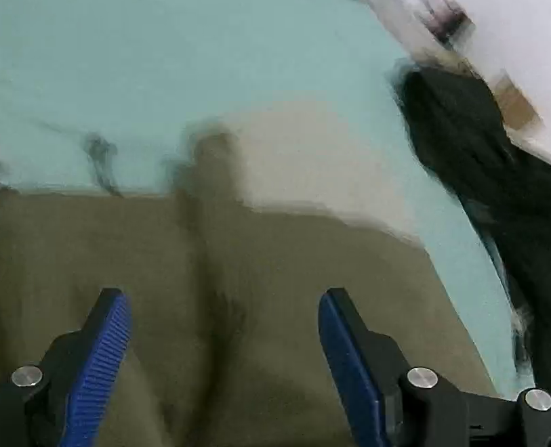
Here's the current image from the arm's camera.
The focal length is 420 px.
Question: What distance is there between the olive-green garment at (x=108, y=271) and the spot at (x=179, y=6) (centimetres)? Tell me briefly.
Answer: About 43.2 cm apart.

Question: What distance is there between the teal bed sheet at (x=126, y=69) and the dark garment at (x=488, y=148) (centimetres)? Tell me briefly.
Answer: About 62.3 cm apart.

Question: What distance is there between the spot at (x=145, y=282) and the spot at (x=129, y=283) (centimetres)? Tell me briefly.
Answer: About 0.9 cm apart.

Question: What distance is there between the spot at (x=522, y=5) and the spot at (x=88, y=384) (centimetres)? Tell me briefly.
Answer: About 263.0 cm apart.

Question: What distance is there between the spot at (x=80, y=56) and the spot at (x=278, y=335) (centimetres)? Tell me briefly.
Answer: About 30.1 cm apart.

